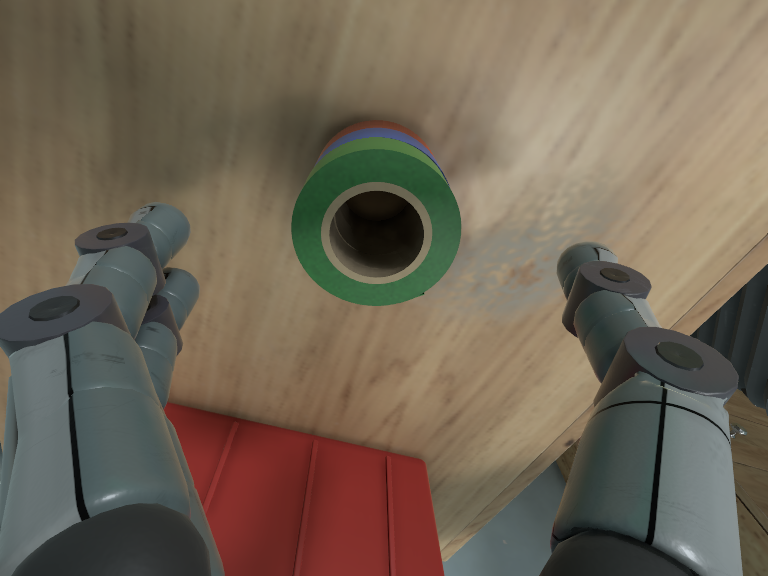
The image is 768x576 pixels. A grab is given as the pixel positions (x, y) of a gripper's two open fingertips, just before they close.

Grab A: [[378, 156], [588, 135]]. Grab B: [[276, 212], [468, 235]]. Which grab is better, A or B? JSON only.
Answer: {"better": "B", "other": "finger_hits_object"}

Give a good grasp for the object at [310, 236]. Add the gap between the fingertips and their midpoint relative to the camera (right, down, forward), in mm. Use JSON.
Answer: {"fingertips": [[280, 209], [472, 203]], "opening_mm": 83, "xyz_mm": [-3, -35, 163]}

